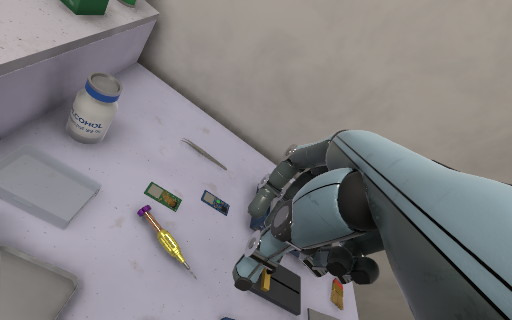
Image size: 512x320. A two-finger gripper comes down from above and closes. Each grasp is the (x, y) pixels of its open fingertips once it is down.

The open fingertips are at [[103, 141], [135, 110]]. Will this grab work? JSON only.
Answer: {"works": false, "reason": "misses"}

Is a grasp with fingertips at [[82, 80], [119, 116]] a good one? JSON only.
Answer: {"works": true}

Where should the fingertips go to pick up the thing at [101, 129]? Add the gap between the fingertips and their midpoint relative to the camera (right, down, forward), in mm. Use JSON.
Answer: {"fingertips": [[71, 89], [122, 110]], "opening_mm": 66, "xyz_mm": [-222, -84, 362]}

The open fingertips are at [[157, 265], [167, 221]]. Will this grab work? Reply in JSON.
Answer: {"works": true}

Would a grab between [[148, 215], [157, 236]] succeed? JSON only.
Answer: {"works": false, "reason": "too_narrow"}

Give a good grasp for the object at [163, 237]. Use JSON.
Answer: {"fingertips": [[155, 251], [174, 236]]}

